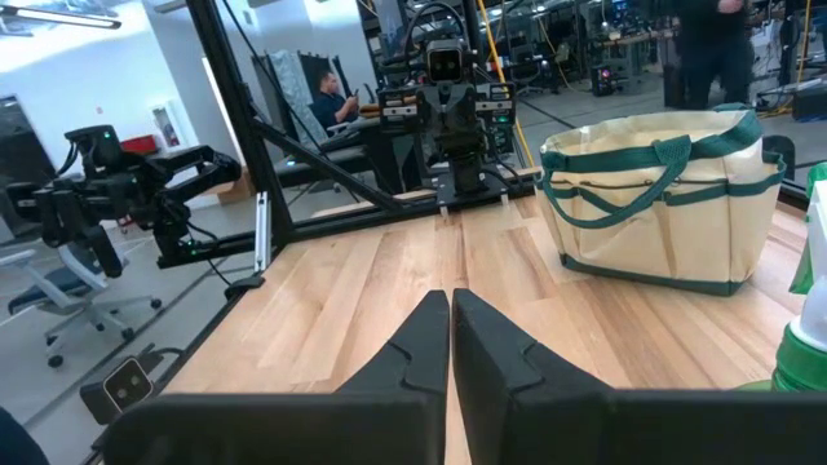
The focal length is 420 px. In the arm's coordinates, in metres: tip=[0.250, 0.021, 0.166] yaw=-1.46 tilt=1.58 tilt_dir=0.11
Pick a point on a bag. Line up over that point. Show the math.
Bag: at (662, 181)
Where the gripper would land: below the image
Gap right in the image ≈ 0.187 m
Gap up in the image ≈ 0.241 m
Image right, in the arm's axes = (cos(yaw), sin(yaw)) = (cos(-1.46), sin(-1.46)) = (0.111, -0.994)
Image up, in the arm's axes = (-sin(yaw), cos(yaw)) = (0.994, 0.111)
Move = gap right × image right + gap up × image up = 0.187 × (0.111, -0.994) + 0.241 × (0.994, 0.111) = (0.260, -0.159) m
New position = tip + move = (0.250, 0.021) + (0.260, -0.159) = (0.510, -0.138) m
Length of the move = √(0.260² + (-0.159)²) = 0.305 m
Lined up to begin with (within 0.02 m)? 0.305 ≥ 0.02, so no
